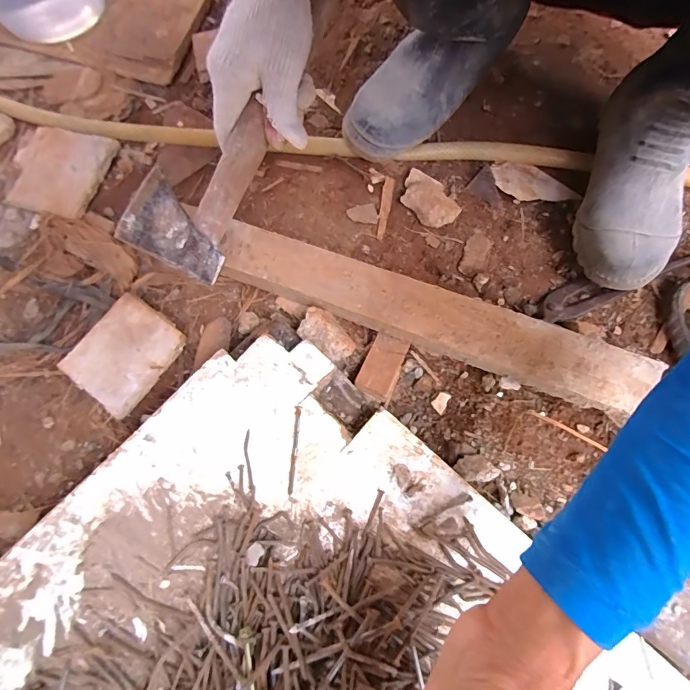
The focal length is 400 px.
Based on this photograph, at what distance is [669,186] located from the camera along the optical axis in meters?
0.396

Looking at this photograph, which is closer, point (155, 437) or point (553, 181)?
point (155, 437)

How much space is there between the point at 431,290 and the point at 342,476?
194mm

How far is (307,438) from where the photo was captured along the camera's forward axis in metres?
0.352

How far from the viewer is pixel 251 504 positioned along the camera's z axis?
333 mm

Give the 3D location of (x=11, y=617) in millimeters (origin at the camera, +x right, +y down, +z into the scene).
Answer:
(-257, 210, 305)

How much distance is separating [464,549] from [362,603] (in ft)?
0.304

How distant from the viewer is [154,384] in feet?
1.362

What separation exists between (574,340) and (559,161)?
0.233 meters

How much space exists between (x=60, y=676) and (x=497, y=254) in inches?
20.87

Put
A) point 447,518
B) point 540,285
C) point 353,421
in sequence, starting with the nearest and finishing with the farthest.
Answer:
point 447,518, point 353,421, point 540,285

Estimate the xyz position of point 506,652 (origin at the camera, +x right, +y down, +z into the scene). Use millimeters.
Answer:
(85, 162, 208)

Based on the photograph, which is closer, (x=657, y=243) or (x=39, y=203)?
(x=657, y=243)

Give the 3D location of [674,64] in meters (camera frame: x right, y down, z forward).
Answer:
(0.289, -0.246, 0.347)

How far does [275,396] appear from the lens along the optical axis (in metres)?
0.361

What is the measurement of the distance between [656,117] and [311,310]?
0.363 metres

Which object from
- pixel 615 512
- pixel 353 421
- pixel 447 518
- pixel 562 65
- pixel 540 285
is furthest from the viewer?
pixel 562 65

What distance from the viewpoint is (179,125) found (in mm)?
504

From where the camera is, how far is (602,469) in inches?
9.75

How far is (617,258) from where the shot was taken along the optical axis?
15.07 inches

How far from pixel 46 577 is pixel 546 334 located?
0.472m

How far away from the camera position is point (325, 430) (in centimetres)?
35.4

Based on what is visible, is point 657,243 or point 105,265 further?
point 105,265
